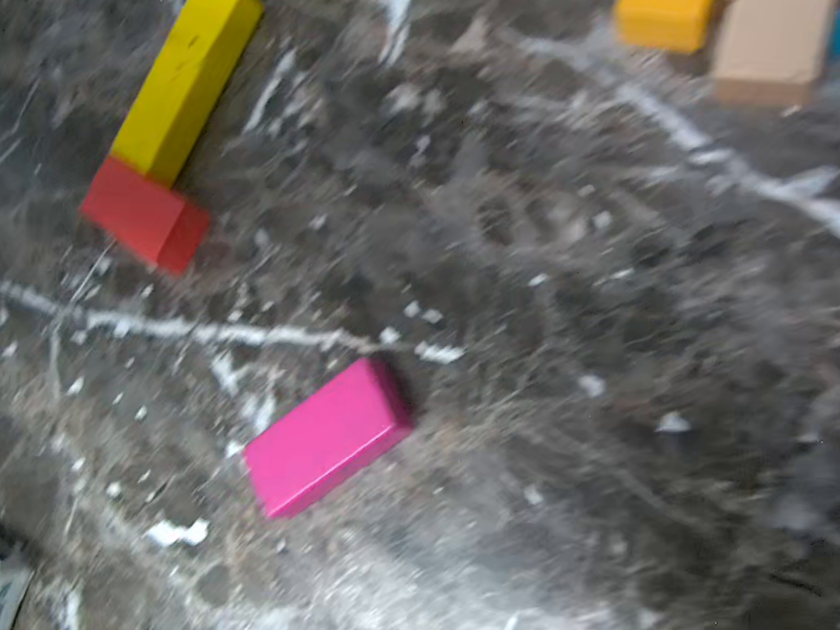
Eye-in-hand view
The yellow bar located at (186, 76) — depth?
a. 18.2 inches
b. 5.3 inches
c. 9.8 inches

c

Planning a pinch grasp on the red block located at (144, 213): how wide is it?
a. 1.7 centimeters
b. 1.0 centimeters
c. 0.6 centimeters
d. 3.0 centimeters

d

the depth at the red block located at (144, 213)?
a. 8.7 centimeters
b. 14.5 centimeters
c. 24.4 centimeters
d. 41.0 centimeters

c

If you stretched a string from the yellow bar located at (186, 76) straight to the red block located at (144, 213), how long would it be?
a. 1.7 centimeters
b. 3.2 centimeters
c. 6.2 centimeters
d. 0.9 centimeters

c

